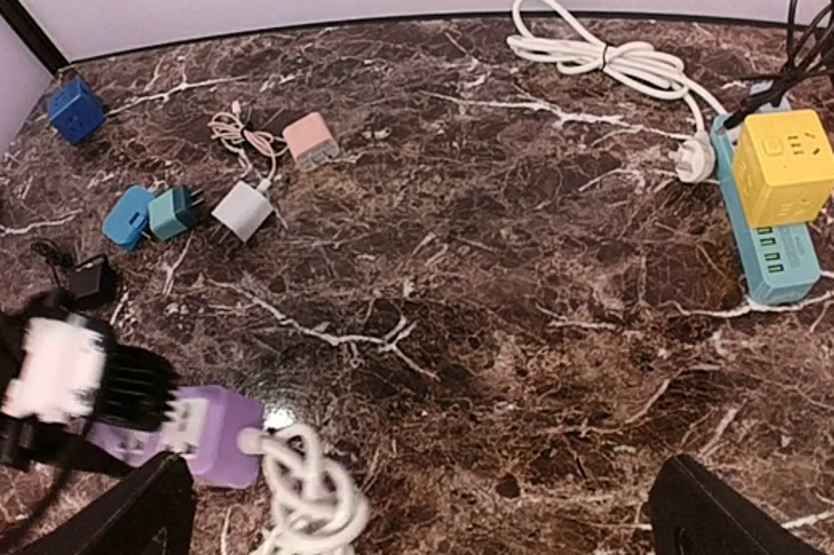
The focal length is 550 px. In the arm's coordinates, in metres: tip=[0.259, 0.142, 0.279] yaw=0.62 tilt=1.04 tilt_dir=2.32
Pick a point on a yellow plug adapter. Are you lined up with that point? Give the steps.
Yellow plug adapter: pixel (785, 161)
Spot straight below the gripper: (513, 522)
Gap right in the image ≈ 0.205 m
Gap up in the image ≈ 0.192 m
Image right, in the arm's axes = (cos(yaw), sin(yaw)) = (cos(0.62), sin(0.62)) = (0.814, 0.581)
Image up, in the arm's axes = (-sin(yaw), cos(yaw)) = (-0.581, 0.814)
Move = gap right × image right + gap up × image up = 0.205 × (0.814, 0.581) + 0.192 × (-0.581, 0.814) = (0.055, 0.275) m
New position = tip + move = (0.259, 0.142) + (0.055, 0.275) = (0.314, 0.417) m
Distance to move = √(0.055² + 0.275²) = 0.280 m
Lined up (within 0.02 m)? 0.280 ≥ 0.02, so no
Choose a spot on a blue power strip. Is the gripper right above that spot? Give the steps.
Blue power strip: pixel (778, 254)
Spot straight below the gripper: (513, 522)
Gap right in the image ≈ 0.206 m
Gap up in the image ≈ 0.155 m
Image right, in the arm's axes = (cos(yaw), sin(yaw)) = (cos(0.62), sin(0.62)) = (0.814, 0.581)
Image up, in the arm's axes = (-sin(yaw), cos(yaw)) = (-0.581, 0.814)
Move = gap right × image right + gap up × image up = 0.206 × (0.814, 0.581) + 0.155 × (-0.581, 0.814) = (0.078, 0.246) m
New position = tip + move = (0.259, 0.142) + (0.078, 0.246) = (0.337, 0.388) m
Distance to move = √(0.078² + 0.246²) = 0.258 m
Lined up (within 0.02 m)? 0.258 ≥ 0.02, so no
